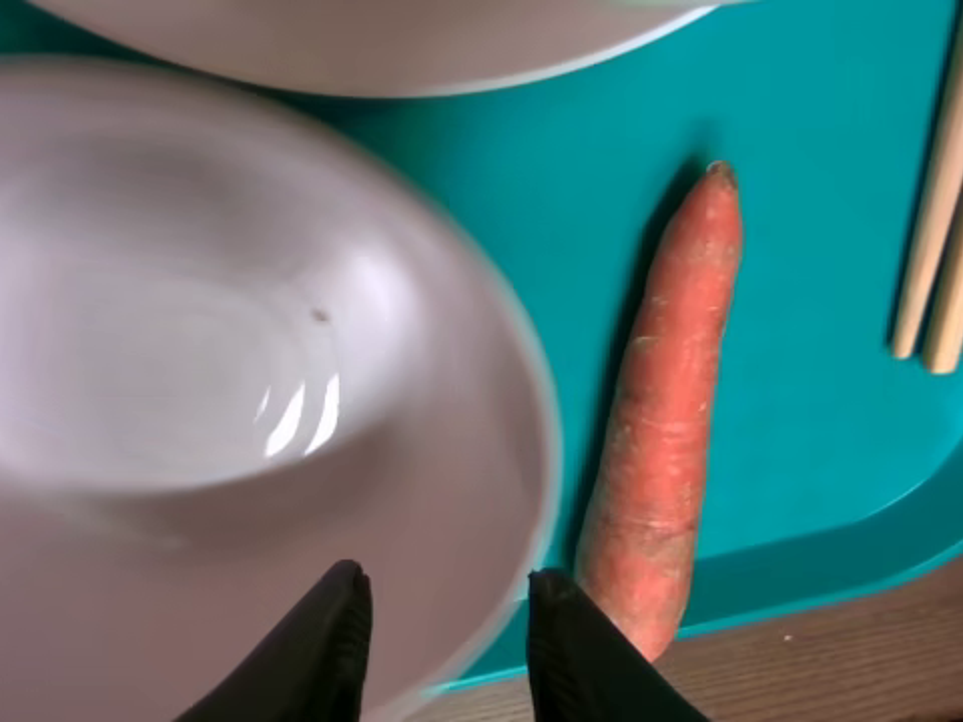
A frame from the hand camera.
Looking at the image, the white plate located at <179, 390> is positioned relative to the carrot located at <634, 562> in this vertical direction: up.
In the image, the sideways direction toward the carrot located at <634, 562> for the gripper is right.
Carrying the white plate located at <179, 390> to the carrot located at <634, 562> means a horizontal move to the right in the frame.
